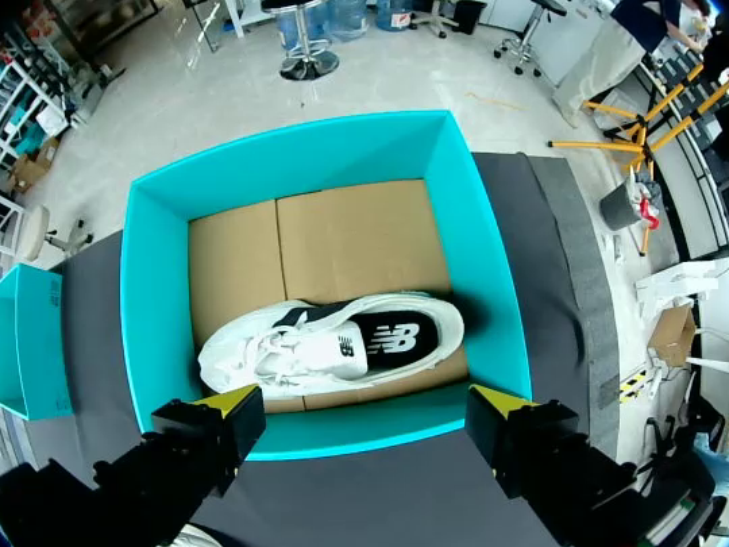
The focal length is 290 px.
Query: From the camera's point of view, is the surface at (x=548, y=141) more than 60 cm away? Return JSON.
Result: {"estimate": true}
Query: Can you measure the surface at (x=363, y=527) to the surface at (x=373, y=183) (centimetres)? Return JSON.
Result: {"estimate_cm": 49.5}
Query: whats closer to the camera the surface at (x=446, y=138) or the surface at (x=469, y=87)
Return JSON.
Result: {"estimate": "surface at (x=446, y=138)"}
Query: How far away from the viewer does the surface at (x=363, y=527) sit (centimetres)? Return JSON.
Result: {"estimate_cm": 28.3}
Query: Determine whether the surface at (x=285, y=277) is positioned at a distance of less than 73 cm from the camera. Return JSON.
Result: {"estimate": true}
